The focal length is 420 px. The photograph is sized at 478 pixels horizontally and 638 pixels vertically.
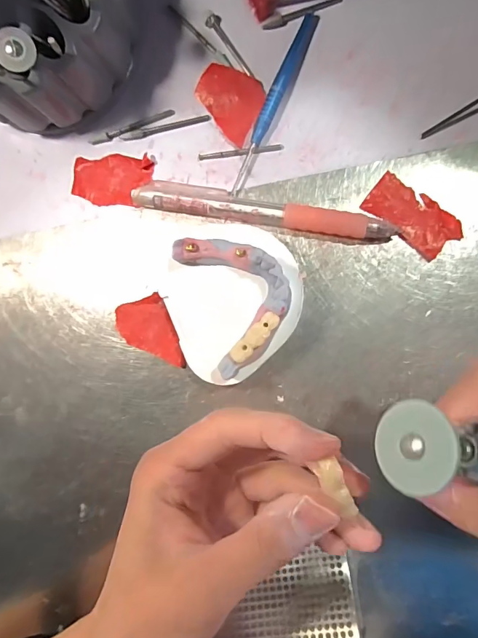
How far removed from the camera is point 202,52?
22.4cm

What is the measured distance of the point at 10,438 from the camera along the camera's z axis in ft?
0.792

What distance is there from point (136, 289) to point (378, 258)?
0.129 m

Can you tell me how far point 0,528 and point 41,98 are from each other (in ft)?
0.758

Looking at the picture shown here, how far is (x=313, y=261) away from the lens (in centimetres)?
21.5

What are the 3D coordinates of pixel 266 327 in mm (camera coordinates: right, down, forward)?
(13, 4, 190)

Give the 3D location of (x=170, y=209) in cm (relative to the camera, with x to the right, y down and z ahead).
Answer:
(-3.5, -5.6, 21.9)

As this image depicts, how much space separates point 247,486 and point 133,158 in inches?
6.97

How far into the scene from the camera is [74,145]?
23.5cm

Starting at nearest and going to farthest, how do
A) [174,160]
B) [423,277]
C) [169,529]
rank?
[169,529] → [423,277] → [174,160]

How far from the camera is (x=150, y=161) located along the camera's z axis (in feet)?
0.750

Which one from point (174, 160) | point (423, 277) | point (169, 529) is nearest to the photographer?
point (169, 529)

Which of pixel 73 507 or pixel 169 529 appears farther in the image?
pixel 73 507

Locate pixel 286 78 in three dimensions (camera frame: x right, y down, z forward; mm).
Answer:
(24, -121, 213)

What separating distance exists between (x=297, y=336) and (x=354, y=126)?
11.2 cm

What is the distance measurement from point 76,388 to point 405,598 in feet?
0.684

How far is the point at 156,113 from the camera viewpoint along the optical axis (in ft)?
0.751

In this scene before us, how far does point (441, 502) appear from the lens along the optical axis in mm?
121

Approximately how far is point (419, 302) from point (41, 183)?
21.5 cm

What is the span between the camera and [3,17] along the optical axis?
0.568 feet

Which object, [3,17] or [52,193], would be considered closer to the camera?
[3,17]

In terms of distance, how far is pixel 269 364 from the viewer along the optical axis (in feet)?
0.716

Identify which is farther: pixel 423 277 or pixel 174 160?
pixel 174 160
